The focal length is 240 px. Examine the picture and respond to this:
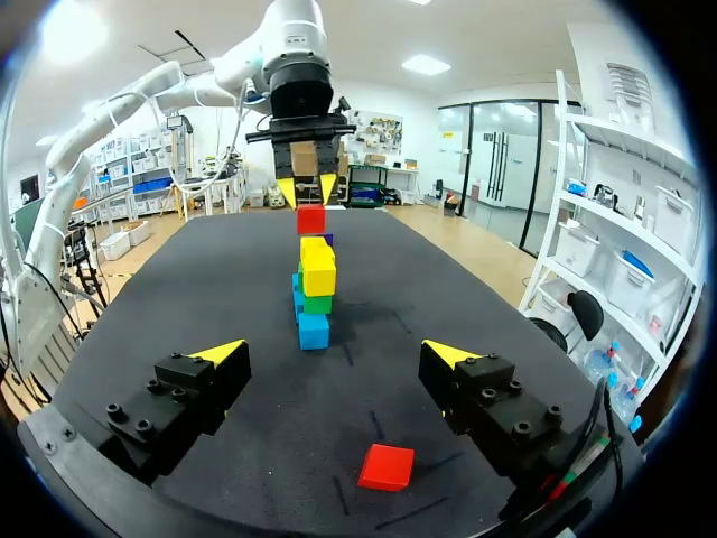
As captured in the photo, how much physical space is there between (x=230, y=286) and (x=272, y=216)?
1.274ft

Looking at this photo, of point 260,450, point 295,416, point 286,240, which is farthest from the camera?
point 286,240

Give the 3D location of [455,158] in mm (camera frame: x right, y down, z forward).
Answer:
(2248, -2079, 4061)

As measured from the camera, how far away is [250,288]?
0.344 meters

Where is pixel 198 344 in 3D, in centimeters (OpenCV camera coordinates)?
(-16.8, 9.6, 22.6)

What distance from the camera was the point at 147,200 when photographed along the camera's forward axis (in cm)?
331.2

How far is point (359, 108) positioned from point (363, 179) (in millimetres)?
1451

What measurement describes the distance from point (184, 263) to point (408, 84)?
498.2 centimetres

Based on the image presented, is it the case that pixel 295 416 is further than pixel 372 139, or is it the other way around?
pixel 372 139

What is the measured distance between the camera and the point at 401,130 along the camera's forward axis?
13.674 feet

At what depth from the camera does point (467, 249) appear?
2.598m

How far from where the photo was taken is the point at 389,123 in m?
4.051

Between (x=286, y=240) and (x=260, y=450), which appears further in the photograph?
(x=286, y=240)

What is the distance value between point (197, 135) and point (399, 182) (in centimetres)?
414.2

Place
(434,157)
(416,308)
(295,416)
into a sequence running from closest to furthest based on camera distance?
(295,416)
(416,308)
(434,157)

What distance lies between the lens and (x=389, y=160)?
4.400 meters

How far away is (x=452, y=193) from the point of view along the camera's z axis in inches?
171.88

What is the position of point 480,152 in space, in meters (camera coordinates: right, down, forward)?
(2.451, -1.958, 3.415)

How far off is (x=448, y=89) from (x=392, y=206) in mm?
2750

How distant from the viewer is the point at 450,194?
429.9cm

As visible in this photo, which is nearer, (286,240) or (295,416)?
(295,416)

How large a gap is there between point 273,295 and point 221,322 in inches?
3.53

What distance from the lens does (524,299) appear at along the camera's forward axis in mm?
1193
